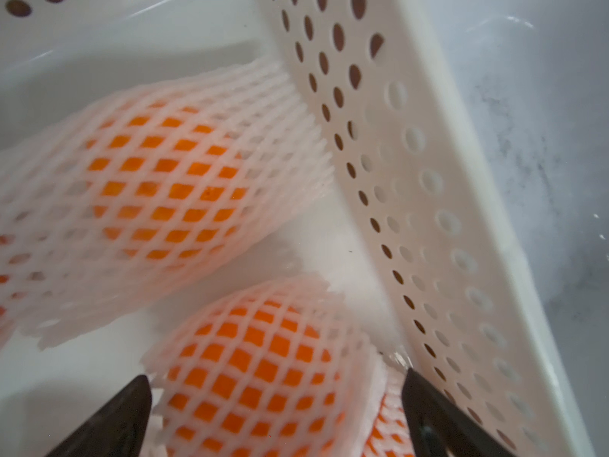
nearer of the surface at (x=493, y=120) and the surface at (x=552, y=376): The surface at (x=552, y=376).
the surface at (x=461, y=172) distance to camera: 8.1 centimetres.
greater camera distance (the surface at (x=2, y=83), the surface at (x=50, y=144)): The surface at (x=2, y=83).
camera-to-surface at (x=417, y=81) distance: 7.8 centimetres.
